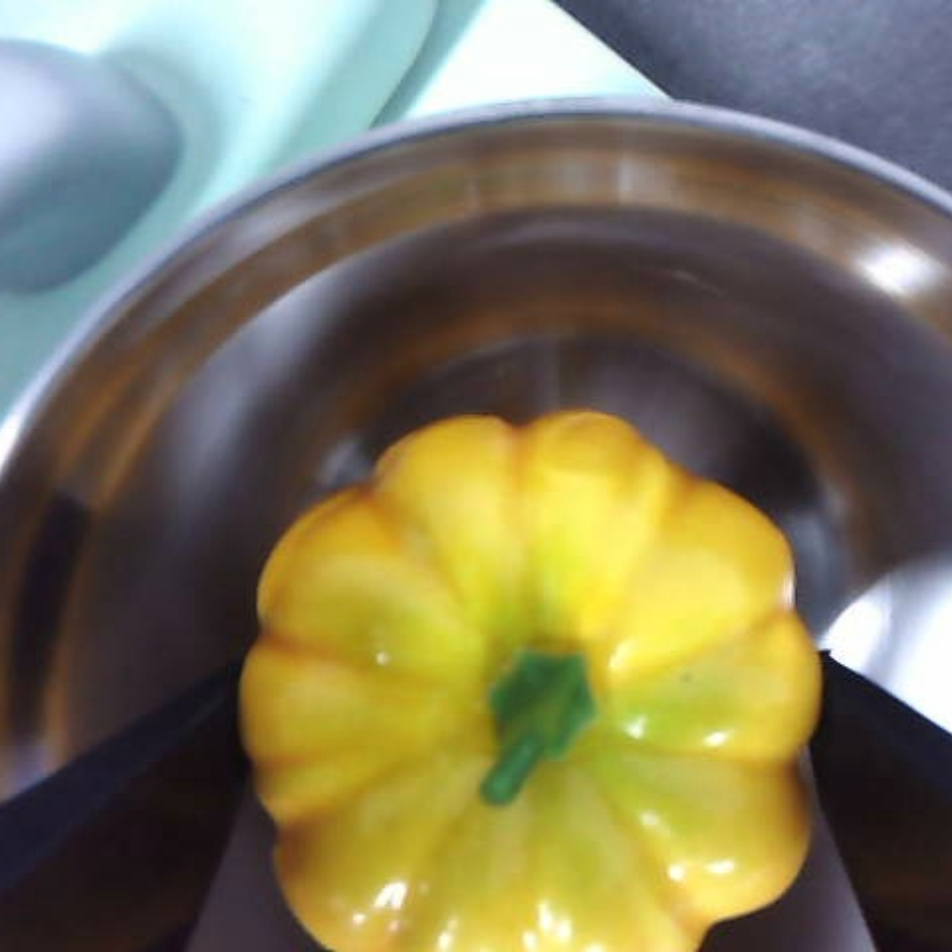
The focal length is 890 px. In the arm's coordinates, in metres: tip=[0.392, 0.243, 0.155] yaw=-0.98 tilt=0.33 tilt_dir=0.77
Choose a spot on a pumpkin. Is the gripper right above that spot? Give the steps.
Pumpkin: pixel (475, 558)
Spot straight below the gripper: (534, 688)
Offset right in the picture ≈ -0.006 m
Offset up in the picture ≈ 0.021 m
Picture right, in the arm's axes = (cos(yaw), sin(yaw)) = (cos(-0.98), sin(-0.98)) = (0.557, -0.830)
Picture up, in the arm's axes = (-sin(yaw), cos(yaw)) = (0.830, 0.557)
Move = offset right * picture right + offset up * picture up = -0.006 * (0.557, -0.830) + 0.021 * (0.830, 0.557) = (0.014, 0.017) m
Goal = tip + move = (0.392, 0.243) + (0.014, 0.017) = (0.406, 0.260) m
Distance to move = sqrt(0.014^2 + 0.017^2) = 0.022 m
Lined up (within 0.02 m)? 0.022 >= 0.02, so no
